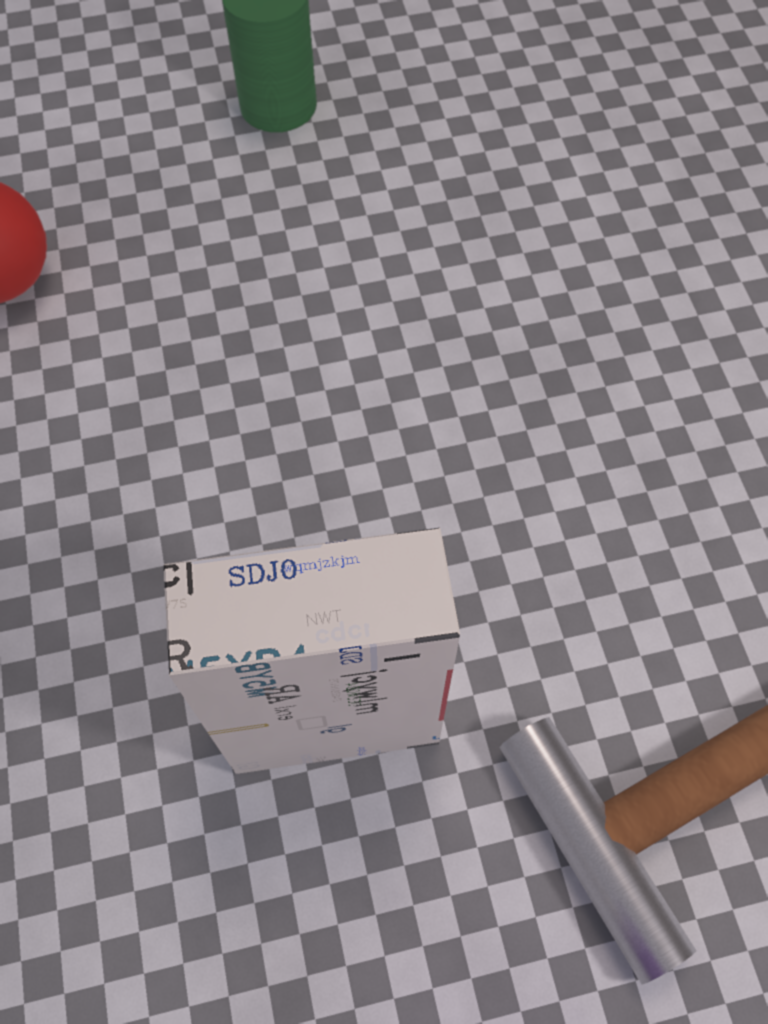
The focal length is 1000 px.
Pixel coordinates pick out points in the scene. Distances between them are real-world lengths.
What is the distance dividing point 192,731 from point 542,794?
0.163m

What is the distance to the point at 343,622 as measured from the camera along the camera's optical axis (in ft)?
1.063

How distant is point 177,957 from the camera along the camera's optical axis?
1.387ft

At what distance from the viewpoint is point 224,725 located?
380 millimetres

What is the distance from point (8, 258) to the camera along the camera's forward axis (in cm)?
53.3

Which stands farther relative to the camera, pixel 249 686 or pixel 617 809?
pixel 617 809

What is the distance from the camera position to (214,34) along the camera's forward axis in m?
0.674

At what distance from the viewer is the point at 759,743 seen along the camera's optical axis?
436 mm

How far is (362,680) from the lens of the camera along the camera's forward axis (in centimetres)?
35.3

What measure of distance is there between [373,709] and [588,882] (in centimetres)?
12.2

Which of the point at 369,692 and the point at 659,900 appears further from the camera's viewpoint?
the point at 659,900

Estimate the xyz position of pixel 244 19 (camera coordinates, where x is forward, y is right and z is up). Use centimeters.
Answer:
(56.3, -7.9, 27.8)

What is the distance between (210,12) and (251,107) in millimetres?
116

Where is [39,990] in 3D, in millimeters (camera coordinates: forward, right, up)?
(417, -144, -201)

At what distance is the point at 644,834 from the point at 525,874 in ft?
0.181

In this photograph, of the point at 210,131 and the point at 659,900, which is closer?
the point at 659,900

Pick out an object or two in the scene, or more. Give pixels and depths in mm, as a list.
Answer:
- cylinder [272,62]: 586 mm

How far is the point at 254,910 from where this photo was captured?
1.413 ft
